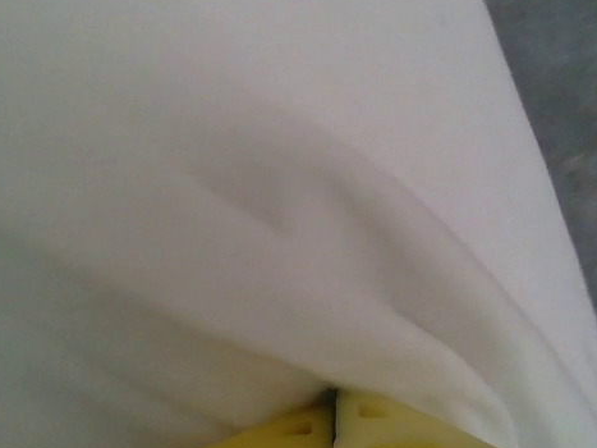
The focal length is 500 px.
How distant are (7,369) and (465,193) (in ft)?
0.30

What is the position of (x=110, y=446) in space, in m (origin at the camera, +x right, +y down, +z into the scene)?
(-0.030, 0.036, 0.083)

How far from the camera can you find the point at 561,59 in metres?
0.12

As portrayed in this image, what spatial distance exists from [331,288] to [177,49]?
51 mm

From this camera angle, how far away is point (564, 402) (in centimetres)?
11.2

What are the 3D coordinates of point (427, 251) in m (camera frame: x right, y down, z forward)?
(0.027, 0.006, 0.103)

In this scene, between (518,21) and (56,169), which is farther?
(518,21)

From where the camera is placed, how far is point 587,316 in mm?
123

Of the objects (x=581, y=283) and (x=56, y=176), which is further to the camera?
(x=581, y=283)

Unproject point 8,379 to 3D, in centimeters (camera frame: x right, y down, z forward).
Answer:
(-4.4, 2.4, 7.9)

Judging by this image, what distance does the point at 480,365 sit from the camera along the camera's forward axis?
0.11 m

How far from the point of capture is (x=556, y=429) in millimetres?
111

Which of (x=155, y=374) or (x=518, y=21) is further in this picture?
(x=518, y=21)

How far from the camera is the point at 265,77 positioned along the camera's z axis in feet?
0.30

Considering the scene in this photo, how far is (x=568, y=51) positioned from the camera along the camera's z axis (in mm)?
122

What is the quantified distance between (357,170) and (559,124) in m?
0.06

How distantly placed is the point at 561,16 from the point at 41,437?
0.14m

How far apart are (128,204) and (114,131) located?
0.040ft

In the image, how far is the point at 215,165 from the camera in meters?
0.09

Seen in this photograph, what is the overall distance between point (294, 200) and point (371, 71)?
0.03 metres

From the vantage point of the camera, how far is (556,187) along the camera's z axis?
12.0 centimetres
